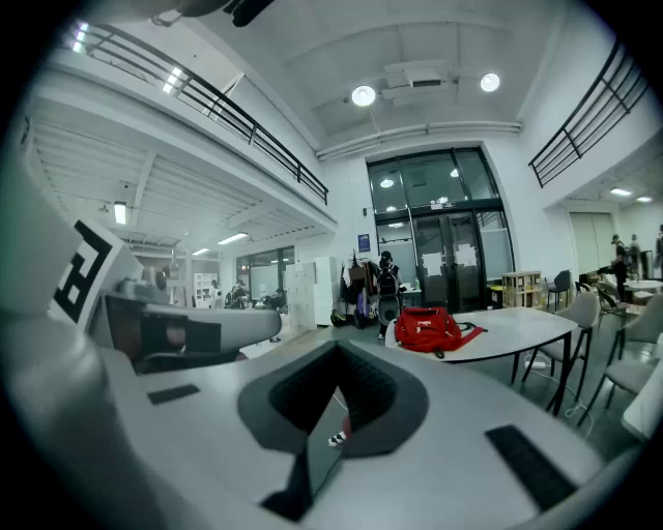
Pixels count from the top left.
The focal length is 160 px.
distance camera the point at x=258, y=143
Roughly is fine. 2.1 meters.
How far from the camera would you say the red backpack is? Roughly is fine. 0.7 meters.
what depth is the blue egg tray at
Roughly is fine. No blue egg tray in view, so I can't say.
Depth of the point at x=392, y=155 from the viewer? Roughly is fine. 3.8 meters.
